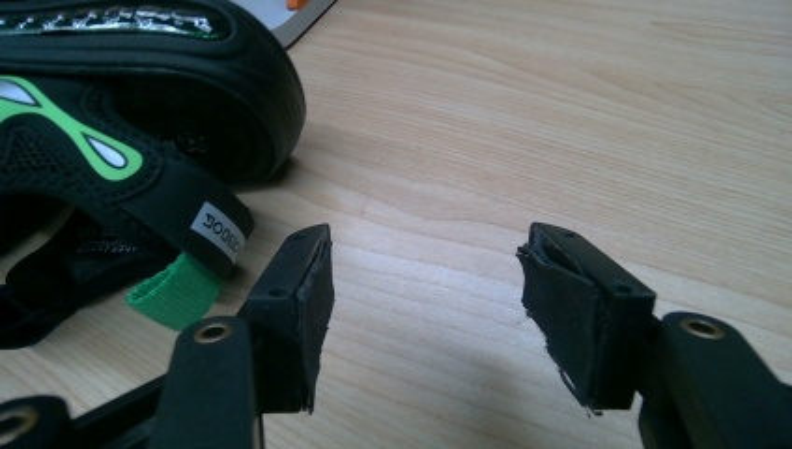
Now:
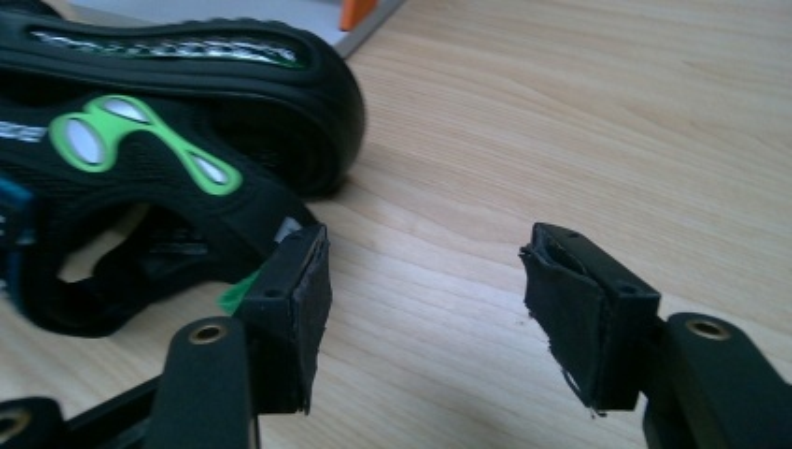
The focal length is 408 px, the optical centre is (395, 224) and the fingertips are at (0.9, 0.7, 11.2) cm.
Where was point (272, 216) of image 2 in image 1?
[184, 201]
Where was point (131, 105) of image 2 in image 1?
[18, 86]
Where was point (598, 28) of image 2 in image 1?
out of view
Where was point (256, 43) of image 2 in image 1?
[163, 12]
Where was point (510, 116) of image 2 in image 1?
[468, 88]
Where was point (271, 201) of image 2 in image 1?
[182, 184]
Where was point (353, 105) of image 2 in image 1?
[285, 80]
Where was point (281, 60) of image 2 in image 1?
[193, 30]
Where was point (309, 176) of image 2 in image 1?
[245, 161]
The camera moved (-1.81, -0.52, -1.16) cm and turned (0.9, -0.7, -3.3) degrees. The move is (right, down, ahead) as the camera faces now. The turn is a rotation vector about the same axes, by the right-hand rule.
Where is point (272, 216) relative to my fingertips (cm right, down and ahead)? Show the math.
Match in image 1: (184, 201)
Lens distortion: small
Without the rotation = (184, 201) rotated by (-0.9, 0.7, 3.3) degrees = (192, 196)
Parallax in x = 192 − 272 = -80 px
Pixels from centre = 192 − 395 = -203 px
Depth = (focal length × move right − pixels from centre × move ahead) ÷ parallax = (408 × (-1.81) − (-203) × (-1.16)) ÷ (-80) = (-738.48 − 235.48) ÷ (-80) = -973.96 ÷ (-80) = 12.2 cm
Right of the camera = (x − centre x) × depth ÷ focal length = (272 − 395) × 12.2 ÷ 408 = -3.7 cm
Down from the camera = (y − centre y) × depth ÷ focal length = (216 − 224) × 12.2 ÷ 408 = -0.2 cm
Offset = (right, down, depth) − fingertips = (-3.7, -0.2, 12.2) − (0.9, 0.7, 11.2) = (-4.6, -0.9, 1.0) cm
Between the fingers? maybe
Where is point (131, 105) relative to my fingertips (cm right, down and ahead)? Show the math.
Match in image 1: (18, 86)
Lens distortion: small
Without the rotation = (18, 86) rotated by (-0.9, 0.7, 3.3) degrees = (37, 74)
Parallax in x = 37 − 131 = -94 px
Pixels from centre = 37 − 395 = -358 px
Depth = (focal length × move right − pixels from centre × move ahead) ÷ parallax = (408 × (-1.81) − (-358) × (-1.16)) ÷ (-94) = (-738.48 − 415.28) ÷ (-94) = -1153.76 ÷ (-94) = 12.3 cm
Right of the camera = (x − centre x) × depth ÷ focal length = (131 − 395) × 12.3 ÷ 408 = -8.0 cm
Down from the camera = (y − centre y) × depth ÷ focal length = (105 − 224) × 12.3 ÷ 408 = -3.6 cm
Offset = (right, down, depth) − fingertips = (-8.0, -3.6, 12.3) − (0.9, 0.7, 11.2) = (-8.9, -4.3, 1.1) cm
Between the fingers? no
